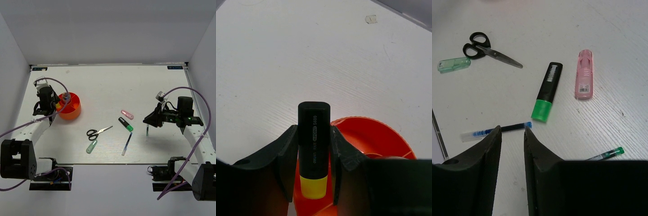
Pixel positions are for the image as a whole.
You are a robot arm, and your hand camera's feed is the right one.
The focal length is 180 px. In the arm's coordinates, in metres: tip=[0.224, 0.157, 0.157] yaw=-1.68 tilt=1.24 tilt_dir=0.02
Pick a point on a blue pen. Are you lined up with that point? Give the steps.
Blue pen: pixel (477, 133)
Going straight down, the gripper lands at: (547, 149)
Offset right in the image: about -0.127 m
Offset up in the image: about 0.032 m
Image right, in the arm's axes = (cos(yaw), sin(yaw)) = (cos(-1.68), sin(-1.68)) = (-0.109, -0.994)
Image up, in the arm's axes = (-sin(yaw), cos(yaw)) = (0.994, -0.109)
Move = offset right * image right + offset up * image up = -0.127 * (-0.109, -0.994) + 0.032 * (0.994, -0.109) = (0.046, 0.123) m
Goal = tip + move = (0.224, 0.157) + (0.046, 0.123) = (0.270, 0.280) m
Distance to move = sqrt(0.046^2 + 0.123^2) = 0.131 m
Lined up (within 0.02 m)? 0.131 >= 0.02, so no
